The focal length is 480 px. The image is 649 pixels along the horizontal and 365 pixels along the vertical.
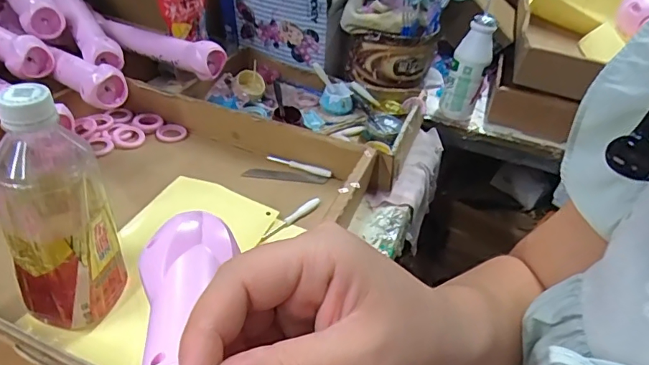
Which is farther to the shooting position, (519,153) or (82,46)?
(519,153)

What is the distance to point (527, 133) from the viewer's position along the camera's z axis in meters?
0.690

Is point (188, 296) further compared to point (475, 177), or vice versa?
point (475, 177)

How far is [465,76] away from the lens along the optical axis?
0.671 meters

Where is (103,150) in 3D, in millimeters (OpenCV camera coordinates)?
(-259, -38, 545)

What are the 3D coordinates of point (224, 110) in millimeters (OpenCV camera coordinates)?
(-122, -88, 574)

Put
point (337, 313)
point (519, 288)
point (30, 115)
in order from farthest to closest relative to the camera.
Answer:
1. point (519, 288)
2. point (30, 115)
3. point (337, 313)

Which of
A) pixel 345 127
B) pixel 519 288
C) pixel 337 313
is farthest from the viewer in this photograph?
pixel 345 127

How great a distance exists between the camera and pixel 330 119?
671 millimetres

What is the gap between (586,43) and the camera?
0.804 metres

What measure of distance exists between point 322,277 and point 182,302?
6.9 cm

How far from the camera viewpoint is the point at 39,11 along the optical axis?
54.6 cm

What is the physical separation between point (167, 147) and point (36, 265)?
0.903 ft

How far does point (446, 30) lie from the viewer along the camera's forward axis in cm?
82.3

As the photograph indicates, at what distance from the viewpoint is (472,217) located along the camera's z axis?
897mm

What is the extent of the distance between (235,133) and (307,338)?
0.447m

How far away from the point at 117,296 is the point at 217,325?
0.892 ft

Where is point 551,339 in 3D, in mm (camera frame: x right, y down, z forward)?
(116, 81, 257)

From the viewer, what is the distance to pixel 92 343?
34.8 centimetres

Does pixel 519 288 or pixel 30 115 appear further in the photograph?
pixel 519 288

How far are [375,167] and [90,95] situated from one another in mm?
321

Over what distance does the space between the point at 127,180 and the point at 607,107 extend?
43.7 cm

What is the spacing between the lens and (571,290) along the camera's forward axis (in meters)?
0.259
